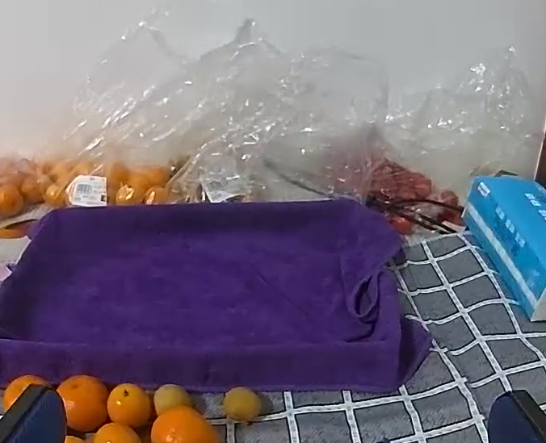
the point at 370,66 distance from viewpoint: 43 cm
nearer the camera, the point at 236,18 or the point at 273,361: the point at 273,361
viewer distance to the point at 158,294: 44 cm
